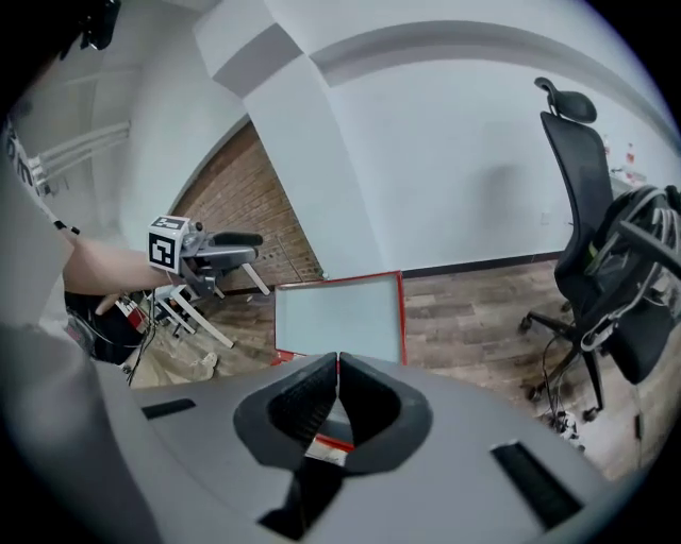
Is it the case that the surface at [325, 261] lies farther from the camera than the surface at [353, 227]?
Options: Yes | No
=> Yes
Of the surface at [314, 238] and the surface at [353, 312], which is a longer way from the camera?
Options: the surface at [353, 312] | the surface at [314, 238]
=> the surface at [314, 238]
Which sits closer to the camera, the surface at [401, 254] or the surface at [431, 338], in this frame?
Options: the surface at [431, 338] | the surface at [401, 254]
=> the surface at [431, 338]
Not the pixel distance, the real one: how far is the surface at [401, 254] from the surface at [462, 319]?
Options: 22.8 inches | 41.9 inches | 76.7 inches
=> 22.8 inches
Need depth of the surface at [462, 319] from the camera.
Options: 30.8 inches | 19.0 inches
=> 30.8 inches
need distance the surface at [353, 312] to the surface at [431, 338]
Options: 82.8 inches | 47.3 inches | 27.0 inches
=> 27.0 inches
